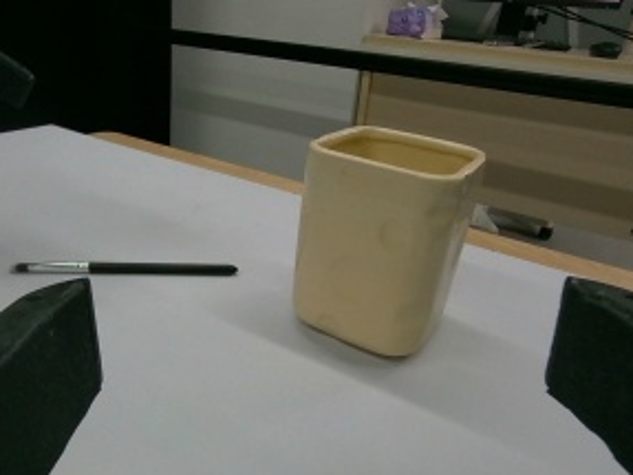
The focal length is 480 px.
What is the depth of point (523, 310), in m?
0.33
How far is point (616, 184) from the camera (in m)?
1.21
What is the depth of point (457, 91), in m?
1.32
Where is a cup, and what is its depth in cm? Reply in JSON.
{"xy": [391, 180], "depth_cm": 22.2}
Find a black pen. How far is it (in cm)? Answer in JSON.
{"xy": [215, 270], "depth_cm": 34.0}
